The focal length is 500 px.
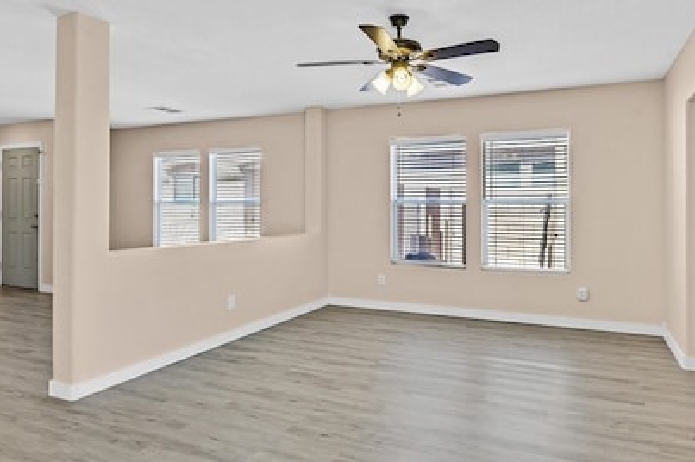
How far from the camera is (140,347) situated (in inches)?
153

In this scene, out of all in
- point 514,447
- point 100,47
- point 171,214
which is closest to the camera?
point 514,447

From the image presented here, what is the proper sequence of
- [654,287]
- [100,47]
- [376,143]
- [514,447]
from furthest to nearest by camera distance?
1. [376,143]
2. [654,287]
3. [100,47]
4. [514,447]

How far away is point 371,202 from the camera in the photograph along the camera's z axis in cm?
601

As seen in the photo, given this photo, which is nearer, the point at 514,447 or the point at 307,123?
the point at 514,447

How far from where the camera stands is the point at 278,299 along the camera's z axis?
17.9 feet

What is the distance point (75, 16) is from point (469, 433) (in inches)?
138

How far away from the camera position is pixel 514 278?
5246 mm

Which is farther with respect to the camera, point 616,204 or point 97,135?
point 616,204

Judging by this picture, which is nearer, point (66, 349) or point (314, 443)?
point (314, 443)

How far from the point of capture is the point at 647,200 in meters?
4.61

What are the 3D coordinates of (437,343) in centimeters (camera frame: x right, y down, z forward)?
(83, 102, 456)

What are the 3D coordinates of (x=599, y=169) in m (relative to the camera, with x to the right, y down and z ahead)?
(2.52, -0.62, 4.78)

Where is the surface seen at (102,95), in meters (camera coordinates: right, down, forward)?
(-1.65, -0.93, 3.48)

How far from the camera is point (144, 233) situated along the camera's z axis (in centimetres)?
778

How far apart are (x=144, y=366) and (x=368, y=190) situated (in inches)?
123

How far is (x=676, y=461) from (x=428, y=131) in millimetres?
3982

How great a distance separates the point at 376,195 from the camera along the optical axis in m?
5.98

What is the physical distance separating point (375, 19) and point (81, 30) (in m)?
1.89

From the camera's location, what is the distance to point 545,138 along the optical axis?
16.5 ft

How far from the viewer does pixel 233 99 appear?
224 inches

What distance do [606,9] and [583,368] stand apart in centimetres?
261

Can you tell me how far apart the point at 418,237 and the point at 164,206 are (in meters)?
3.99
